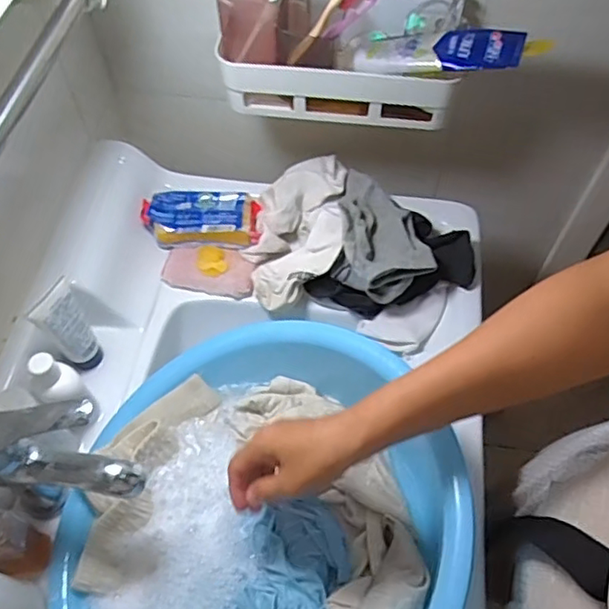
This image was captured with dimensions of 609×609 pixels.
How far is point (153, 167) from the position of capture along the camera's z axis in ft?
2.47

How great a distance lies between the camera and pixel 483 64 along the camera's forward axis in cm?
55.8

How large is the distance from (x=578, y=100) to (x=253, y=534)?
1.967 feet

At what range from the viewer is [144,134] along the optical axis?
0.84 meters

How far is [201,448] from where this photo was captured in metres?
0.60

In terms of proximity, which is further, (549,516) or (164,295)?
(164,295)

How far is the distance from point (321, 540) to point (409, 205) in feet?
1.33

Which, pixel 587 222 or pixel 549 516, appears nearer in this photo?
pixel 549 516

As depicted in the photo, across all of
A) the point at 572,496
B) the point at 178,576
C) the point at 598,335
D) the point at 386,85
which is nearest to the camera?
the point at 598,335

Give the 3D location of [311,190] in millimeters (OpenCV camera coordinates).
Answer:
(9, -143, 742)

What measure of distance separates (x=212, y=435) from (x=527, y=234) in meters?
0.59

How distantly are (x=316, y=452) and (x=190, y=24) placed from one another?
51.5cm

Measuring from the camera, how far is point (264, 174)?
2.901ft

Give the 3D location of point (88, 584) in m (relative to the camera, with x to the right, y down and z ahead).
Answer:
(-0.190, 0.247, 0.520)

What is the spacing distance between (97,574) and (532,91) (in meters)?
0.67

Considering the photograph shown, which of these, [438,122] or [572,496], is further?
[438,122]

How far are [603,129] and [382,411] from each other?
1.792 ft

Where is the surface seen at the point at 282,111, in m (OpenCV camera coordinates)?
(-0.024, -0.212, 0.649)

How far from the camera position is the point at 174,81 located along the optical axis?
29.87 inches

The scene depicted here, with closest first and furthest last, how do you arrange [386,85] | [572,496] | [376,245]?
[572,496], [386,85], [376,245]

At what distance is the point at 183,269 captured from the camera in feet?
2.35

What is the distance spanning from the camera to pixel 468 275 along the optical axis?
2.251ft

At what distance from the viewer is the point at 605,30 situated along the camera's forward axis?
695 mm
